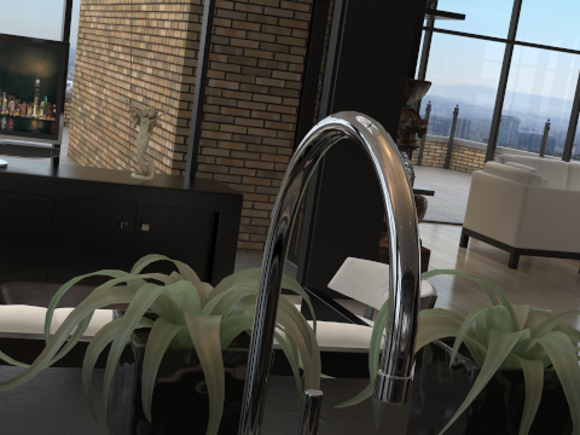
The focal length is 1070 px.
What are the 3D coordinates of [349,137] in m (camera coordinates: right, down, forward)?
(0.04, -0.05, 0.75)

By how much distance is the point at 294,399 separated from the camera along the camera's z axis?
57.2 inches

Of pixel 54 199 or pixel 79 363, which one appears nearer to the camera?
pixel 79 363

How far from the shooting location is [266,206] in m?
7.07

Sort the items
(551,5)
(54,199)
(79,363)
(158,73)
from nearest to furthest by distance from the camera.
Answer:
1. (79,363)
2. (54,199)
3. (158,73)
4. (551,5)

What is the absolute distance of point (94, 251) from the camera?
6037 millimetres

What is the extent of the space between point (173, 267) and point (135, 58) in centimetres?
135

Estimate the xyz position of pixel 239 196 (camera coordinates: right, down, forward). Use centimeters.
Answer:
(-29, -12, 617)

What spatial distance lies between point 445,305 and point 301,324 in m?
6.57

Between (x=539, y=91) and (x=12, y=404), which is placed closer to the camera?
(x=12, y=404)

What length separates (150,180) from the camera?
20.4 ft

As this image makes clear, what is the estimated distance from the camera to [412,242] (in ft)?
2.17

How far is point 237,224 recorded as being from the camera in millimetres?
6195

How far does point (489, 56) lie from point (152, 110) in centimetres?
647

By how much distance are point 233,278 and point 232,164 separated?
5769 mm

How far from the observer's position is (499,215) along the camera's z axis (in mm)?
9778

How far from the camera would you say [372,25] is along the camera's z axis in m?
6.98

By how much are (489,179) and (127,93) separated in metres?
4.42

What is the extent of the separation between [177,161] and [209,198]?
798 millimetres

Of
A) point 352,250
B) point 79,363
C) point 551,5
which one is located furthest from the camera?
point 551,5

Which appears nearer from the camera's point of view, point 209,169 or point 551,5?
point 209,169

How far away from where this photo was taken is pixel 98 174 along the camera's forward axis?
20.2 ft

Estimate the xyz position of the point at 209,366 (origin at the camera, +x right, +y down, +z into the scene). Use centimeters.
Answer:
(-8, 15, 105)
